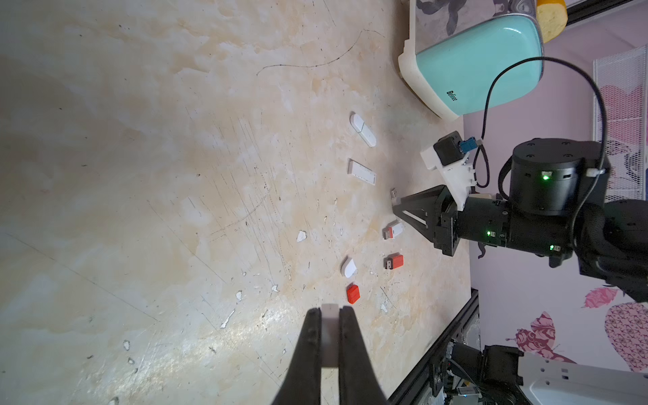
What distance is the small translucent white cover @ column 330, row 333 from the camera at, in cm? Digits only. 7.9
Which of the point at column 536, row 212 and the point at column 216, row 98 is at the front, depth-wise? point at column 216, row 98
i need the depth for the point at column 254, row 265
(Unit: cm) Digits only. 20.8
What distance is the point at column 512, row 370 from the camera at, in cm? Digits only. 41.7
